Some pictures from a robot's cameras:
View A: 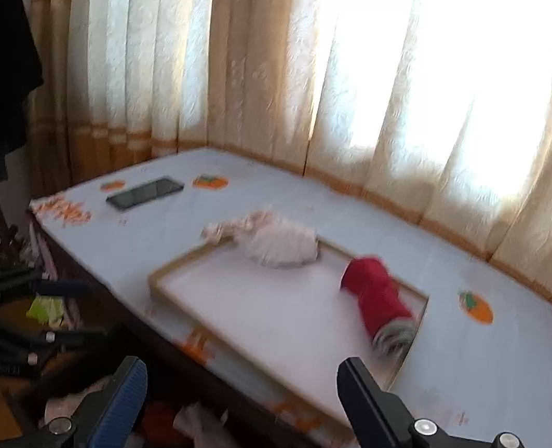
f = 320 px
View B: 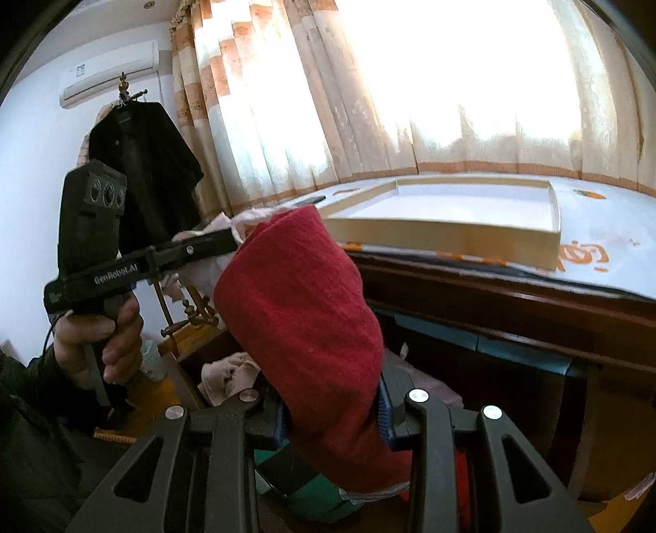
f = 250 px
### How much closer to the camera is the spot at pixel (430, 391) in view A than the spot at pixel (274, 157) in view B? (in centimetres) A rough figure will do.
65cm.

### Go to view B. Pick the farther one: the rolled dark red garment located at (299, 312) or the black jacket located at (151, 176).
The black jacket.

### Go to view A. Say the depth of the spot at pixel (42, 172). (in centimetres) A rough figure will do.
134cm.

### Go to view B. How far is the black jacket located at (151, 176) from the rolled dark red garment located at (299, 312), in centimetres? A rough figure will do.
133cm.

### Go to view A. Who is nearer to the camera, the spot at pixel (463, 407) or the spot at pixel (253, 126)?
The spot at pixel (463, 407).

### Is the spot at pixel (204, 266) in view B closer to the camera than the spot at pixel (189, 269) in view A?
Yes.

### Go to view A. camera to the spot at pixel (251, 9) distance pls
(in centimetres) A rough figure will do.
66cm.

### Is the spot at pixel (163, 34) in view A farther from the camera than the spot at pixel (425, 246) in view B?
Yes.

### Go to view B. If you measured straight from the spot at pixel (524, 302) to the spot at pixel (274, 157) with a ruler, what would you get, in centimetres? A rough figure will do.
106cm.

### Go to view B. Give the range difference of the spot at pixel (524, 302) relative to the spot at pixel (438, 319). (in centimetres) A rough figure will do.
-7cm.

